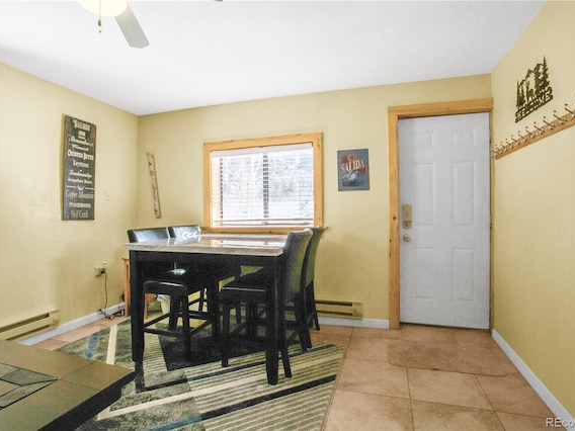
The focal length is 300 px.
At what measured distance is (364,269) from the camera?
10.1ft

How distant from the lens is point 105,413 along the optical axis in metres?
1.73

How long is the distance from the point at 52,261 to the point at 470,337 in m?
4.00

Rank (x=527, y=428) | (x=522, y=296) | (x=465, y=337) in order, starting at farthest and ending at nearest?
(x=465, y=337) → (x=522, y=296) → (x=527, y=428)

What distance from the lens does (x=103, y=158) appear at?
11.3 ft

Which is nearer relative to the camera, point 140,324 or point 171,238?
point 140,324

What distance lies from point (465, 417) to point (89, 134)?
4.03 metres

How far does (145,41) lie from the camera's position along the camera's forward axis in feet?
5.27

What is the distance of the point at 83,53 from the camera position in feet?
7.85

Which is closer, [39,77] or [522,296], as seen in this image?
[522,296]

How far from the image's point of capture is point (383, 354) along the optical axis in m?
2.46

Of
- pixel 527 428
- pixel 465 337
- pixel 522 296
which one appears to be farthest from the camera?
pixel 465 337

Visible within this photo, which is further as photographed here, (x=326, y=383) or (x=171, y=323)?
(x=171, y=323)

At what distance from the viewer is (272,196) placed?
340cm

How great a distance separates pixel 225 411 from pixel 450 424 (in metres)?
1.25

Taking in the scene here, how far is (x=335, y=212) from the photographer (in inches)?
124

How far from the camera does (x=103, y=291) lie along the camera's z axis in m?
3.45

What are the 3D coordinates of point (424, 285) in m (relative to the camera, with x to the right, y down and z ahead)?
(1.38, 0.71, 3.03)

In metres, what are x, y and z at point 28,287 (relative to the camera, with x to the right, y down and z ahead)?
(-2.31, 0.65, 2.69)

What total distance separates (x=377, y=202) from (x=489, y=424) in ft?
6.21

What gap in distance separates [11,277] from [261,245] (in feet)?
7.28

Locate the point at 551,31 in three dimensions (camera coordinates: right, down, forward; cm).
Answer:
(158, -110, 181)

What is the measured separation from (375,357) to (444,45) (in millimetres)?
2507
